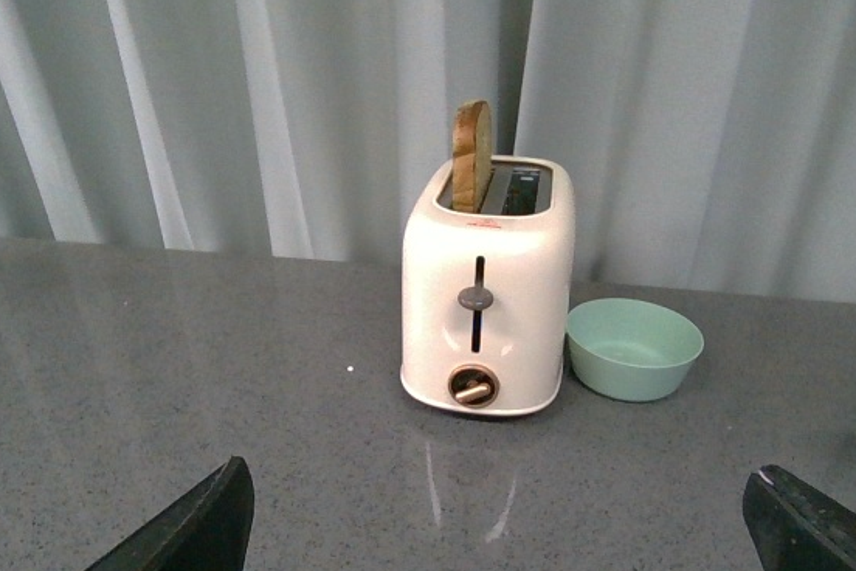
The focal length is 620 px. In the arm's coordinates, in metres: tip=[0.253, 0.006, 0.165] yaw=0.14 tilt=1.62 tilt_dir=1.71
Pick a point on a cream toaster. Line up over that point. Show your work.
Cream toaster: at (486, 275)
Spot straight below the gripper: below the image
Offset right in the image ≈ 0.029 m
Offset up in the image ≈ 0.325 m
Image right, in the arm's axes = (cos(yaw), sin(yaw)) = (cos(0.14), sin(0.14)) = (0.990, 0.140)
Image up, in the arm's axes = (-sin(yaw), cos(yaw)) = (-0.140, 0.990)
Move = offset right × image right + offset up × image up = 0.029 × (0.990, 0.140) + 0.325 × (-0.140, 0.990) = (-0.017, 0.326) m
New position = tip + move = (0.253, 0.006) + (-0.017, 0.326) = (0.236, 0.332) m
Distance to move = √((-0.017)² + 0.326²) = 0.326 m
Already lined up (within 0.02 m)? 0.326 ≥ 0.02, so no
